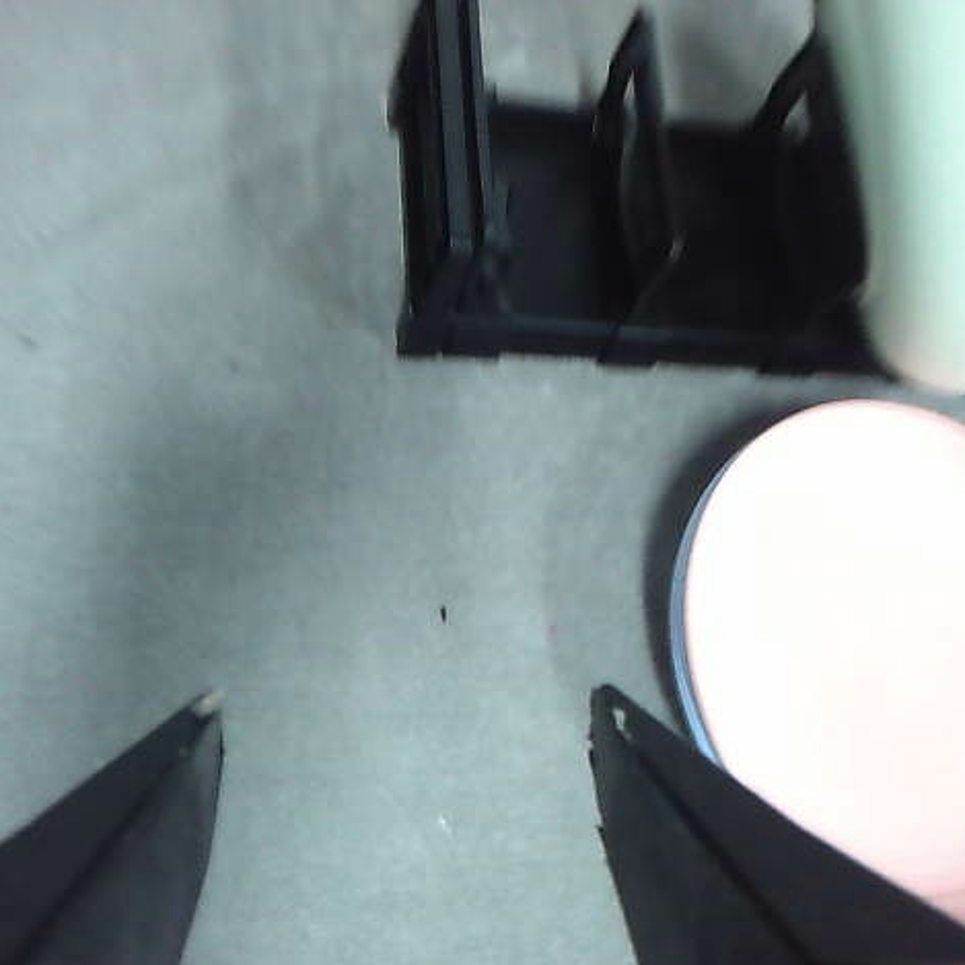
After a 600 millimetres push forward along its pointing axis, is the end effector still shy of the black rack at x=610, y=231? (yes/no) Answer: No
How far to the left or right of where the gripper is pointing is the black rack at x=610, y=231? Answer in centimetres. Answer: Right by 8.4 centimetres
